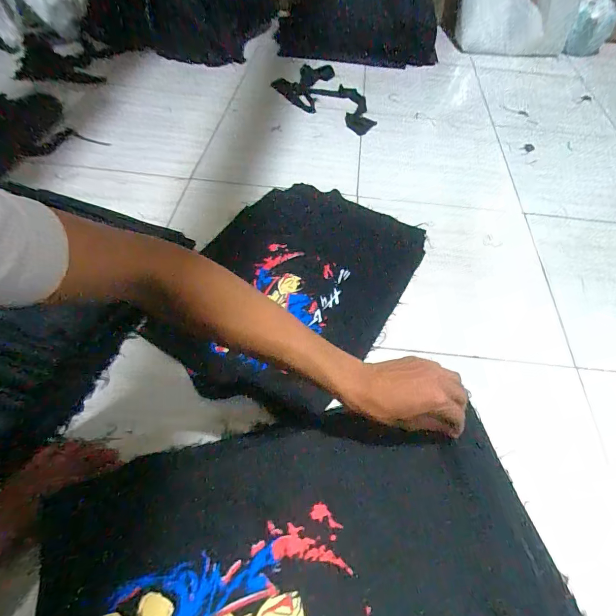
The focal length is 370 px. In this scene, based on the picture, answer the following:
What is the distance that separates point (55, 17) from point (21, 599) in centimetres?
140.6

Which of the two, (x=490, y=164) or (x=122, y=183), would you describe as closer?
(x=122, y=183)

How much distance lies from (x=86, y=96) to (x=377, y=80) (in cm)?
94.1

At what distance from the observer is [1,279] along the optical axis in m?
0.221

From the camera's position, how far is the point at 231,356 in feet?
2.071

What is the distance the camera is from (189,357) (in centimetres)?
63.9

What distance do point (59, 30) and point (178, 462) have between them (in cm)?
133.1

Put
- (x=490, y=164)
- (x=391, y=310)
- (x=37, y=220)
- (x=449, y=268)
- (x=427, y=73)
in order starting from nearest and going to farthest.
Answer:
(x=37, y=220)
(x=391, y=310)
(x=449, y=268)
(x=490, y=164)
(x=427, y=73)

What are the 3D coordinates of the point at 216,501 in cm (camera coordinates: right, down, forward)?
(-12.7, 27.3, 55.5)

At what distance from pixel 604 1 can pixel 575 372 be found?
1616 millimetres

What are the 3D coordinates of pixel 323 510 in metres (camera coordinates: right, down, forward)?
(0.020, 0.226, 0.430)

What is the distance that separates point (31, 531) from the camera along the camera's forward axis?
508 mm

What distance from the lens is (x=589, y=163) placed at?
3.273 feet

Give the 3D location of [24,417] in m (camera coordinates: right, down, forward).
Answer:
(-0.385, 0.148, 0.547)

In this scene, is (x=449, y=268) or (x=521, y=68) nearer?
(x=449, y=268)

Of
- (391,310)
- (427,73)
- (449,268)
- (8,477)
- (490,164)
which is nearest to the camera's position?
(8,477)

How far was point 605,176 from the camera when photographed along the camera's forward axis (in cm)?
95.4

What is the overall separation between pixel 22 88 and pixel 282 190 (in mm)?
864

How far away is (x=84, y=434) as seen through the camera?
0.569 m

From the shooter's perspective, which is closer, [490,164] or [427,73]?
[490,164]

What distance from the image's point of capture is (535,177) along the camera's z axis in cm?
94.9

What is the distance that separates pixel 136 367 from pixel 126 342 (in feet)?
0.152

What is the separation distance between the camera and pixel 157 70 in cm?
119.1
